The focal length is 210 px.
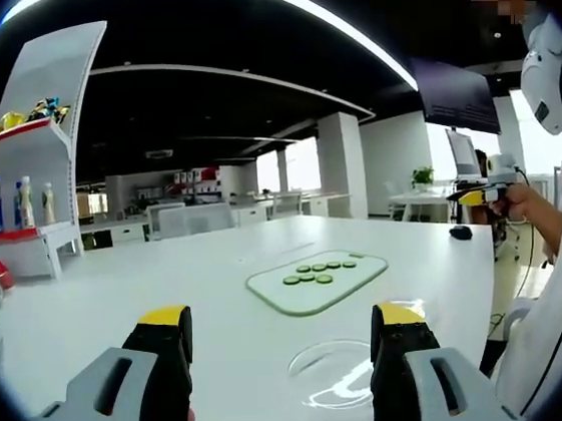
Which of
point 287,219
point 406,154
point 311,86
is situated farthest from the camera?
point 406,154

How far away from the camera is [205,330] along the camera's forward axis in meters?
0.262

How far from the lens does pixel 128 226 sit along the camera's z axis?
1898mm

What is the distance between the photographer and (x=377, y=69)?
2.708 m

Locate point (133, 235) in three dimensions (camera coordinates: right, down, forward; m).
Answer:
(-1.614, 0.282, 1.906)

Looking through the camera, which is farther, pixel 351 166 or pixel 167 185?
pixel 167 185

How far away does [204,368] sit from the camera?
0.182m

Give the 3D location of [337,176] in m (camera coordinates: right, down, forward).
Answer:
(1.262, -0.750, 4.607)

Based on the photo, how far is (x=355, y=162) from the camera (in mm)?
4506

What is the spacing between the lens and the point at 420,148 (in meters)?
3.949

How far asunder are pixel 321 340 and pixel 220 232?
949 mm

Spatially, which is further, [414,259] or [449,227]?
[449,227]

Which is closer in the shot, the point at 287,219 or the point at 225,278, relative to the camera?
the point at 225,278

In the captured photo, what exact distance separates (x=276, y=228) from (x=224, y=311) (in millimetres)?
758

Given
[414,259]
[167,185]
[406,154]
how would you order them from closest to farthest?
[414,259], [406,154], [167,185]

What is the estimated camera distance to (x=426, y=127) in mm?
3719

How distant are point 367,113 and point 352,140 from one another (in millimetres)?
898

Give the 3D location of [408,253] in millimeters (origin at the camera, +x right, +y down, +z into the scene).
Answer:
(335, 114, 478)

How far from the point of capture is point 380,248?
1.842ft

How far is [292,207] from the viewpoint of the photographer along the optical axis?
3.073 meters

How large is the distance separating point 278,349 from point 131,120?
4.684 meters

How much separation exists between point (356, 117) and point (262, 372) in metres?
5.386

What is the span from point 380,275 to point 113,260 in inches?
33.94
